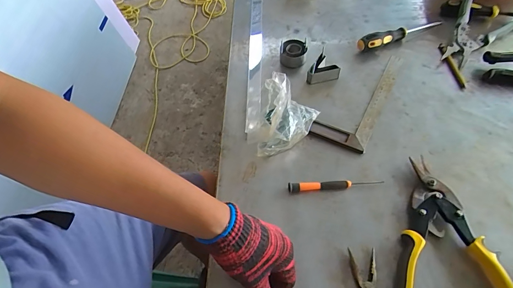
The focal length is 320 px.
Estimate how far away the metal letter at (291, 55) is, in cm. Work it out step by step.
Opposite edges: (293, 39), (293, 68)
True size across the view ≈ 6.1 cm
Apparent size = 68 - 39 = 29 px
Distance = focal length × true size / apparent size = 320 × 6.1 / 29 = 67.3 cm
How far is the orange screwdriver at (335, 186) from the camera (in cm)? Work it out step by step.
Opposite edges: (287, 187), (384, 182)
True size across the view ≈ 15.0 cm
Apparent size = √((384 - 287)² + (187 - 182)²) = 97 px
Distance = focal length × true size / apparent size = 320 × 15.0 / 97 = 49.5 cm
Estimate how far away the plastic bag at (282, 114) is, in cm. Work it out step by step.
Opposite edges: (257, 155), (310, 107)
True size across the view ≈ 11.9 cm
Apparent size = √((310 - 257)² + (155 - 107)²) = 72 px
Distance = focal length × true size / apparent size = 320 × 11.9 / 72 = 52.9 cm
